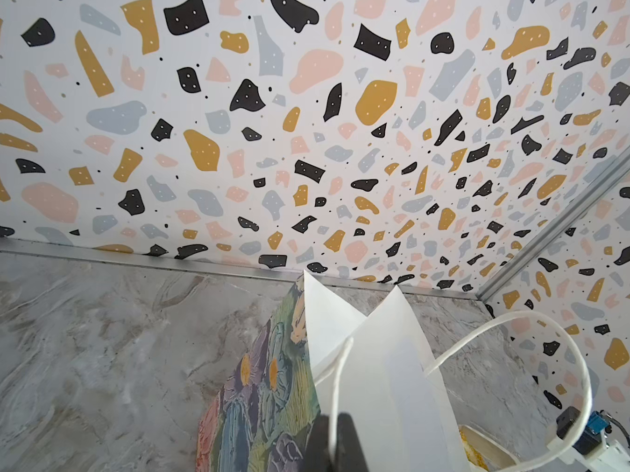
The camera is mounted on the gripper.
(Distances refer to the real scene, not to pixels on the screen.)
<question>I'd like to know the distance between the spot at pixel <142, 331> and the spot at pixel <463, 398>.</question>
<answer>56.3 centimetres</answer>
<question>how far is the spot at pixel <256, 297> from the spot at pixel <394, 180> in real life</question>
<answer>30.4 centimetres</answer>
<question>Please give distance of the spot at pixel <215, 135> from the spot at pixel <491, 25>.</question>
<answer>38.7 centimetres</answer>
<question>Which would the camera see as farther away: the spot at pixel <394, 180> or the spot at pixel <205, 197>?</question>
<answer>the spot at pixel <394, 180></answer>
<question>Looking at this photo, is the spot at pixel <256, 297> or the spot at pixel <142, 331> farther from where the picture was taken?</question>
<answer>the spot at pixel <256, 297></answer>
<question>Range to the spot at pixel <215, 135>?</question>
<answer>40.9 centimetres</answer>
<question>Please report the distance between the lens and the spot at pixel <463, 398>.</question>
<answer>57.3 centimetres</answer>
